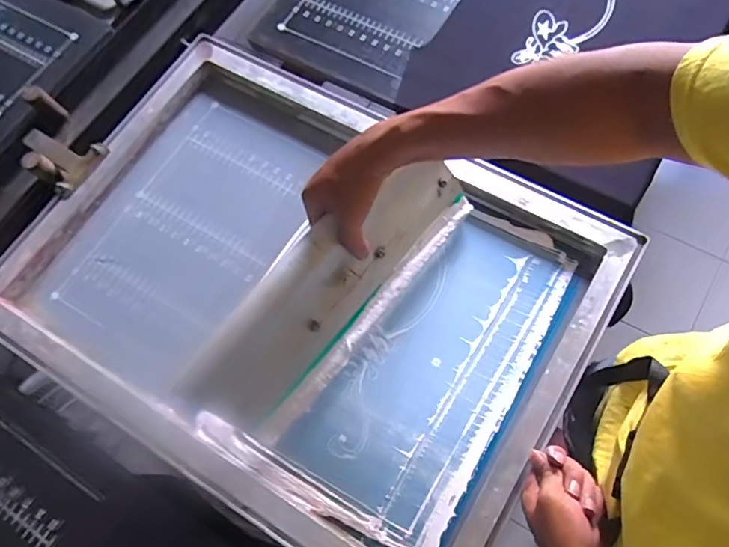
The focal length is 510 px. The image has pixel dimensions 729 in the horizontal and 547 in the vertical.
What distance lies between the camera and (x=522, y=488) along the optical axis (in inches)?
18.34

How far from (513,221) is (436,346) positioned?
0.578ft

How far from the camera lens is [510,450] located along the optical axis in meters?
0.48

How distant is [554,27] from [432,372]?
19.92 inches

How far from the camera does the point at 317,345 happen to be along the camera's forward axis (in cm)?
53.3

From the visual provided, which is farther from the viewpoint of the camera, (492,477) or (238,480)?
(238,480)

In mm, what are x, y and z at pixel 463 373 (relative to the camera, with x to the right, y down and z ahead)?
(110, 110, 542)

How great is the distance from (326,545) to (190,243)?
391mm

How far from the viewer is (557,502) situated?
0.41m

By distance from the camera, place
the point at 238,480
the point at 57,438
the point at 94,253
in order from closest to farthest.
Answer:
the point at 238,480 → the point at 57,438 → the point at 94,253

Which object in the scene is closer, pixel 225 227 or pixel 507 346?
pixel 507 346

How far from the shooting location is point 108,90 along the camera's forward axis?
785mm

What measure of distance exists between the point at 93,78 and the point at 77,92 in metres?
0.03

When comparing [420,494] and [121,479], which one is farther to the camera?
[121,479]

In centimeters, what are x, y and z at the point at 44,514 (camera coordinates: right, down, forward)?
(-32.8, 25.3, 57.6)

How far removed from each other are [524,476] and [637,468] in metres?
0.14

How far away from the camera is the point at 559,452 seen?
0.45 meters

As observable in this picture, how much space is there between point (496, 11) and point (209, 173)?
458mm

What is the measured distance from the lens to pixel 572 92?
0.36 meters

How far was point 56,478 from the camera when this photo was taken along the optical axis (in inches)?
23.25

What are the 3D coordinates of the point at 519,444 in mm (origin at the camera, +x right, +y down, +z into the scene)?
(153, 169, 476)

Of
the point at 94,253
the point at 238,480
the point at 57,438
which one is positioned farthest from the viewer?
the point at 94,253

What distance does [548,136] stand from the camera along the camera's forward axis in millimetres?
396
